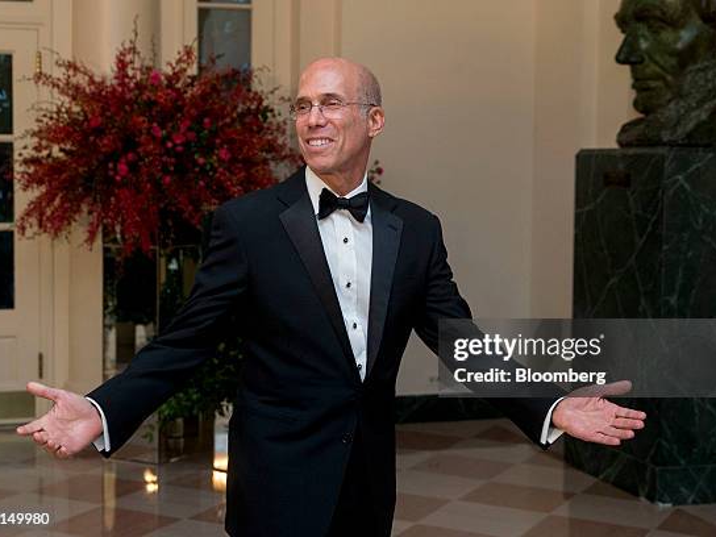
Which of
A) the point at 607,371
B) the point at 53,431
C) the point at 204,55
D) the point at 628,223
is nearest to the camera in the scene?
the point at 53,431

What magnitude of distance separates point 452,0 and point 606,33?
926 millimetres

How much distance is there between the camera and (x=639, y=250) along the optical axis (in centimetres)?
570

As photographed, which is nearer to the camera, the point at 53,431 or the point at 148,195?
the point at 53,431

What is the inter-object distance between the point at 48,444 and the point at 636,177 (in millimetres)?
3750

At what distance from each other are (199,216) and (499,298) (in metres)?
2.17

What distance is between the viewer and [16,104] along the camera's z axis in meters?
7.07

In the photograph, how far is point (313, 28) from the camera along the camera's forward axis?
7228 millimetres

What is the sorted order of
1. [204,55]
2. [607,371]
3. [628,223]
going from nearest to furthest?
1. [607,371]
2. [628,223]
3. [204,55]

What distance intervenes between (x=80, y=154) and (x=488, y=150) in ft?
8.14

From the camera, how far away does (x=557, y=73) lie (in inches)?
284

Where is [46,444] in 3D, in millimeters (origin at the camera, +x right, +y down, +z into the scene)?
(-615, 347, 2537)

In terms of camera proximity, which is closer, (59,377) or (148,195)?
(148,195)

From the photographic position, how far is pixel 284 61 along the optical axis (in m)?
7.17

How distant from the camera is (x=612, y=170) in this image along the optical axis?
19.4ft

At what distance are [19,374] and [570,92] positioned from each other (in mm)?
3455

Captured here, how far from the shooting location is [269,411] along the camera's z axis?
2.77 metres

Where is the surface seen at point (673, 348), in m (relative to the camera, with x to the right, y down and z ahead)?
(1.37, 0.35, 5.57)

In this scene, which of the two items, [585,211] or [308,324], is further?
[585,211]

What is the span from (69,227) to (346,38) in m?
1.82

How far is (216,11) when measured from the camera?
7.20 meters

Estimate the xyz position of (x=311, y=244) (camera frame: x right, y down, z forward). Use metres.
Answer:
(-0.10, -0.05, 2.78)

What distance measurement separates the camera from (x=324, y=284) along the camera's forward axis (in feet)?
9.02
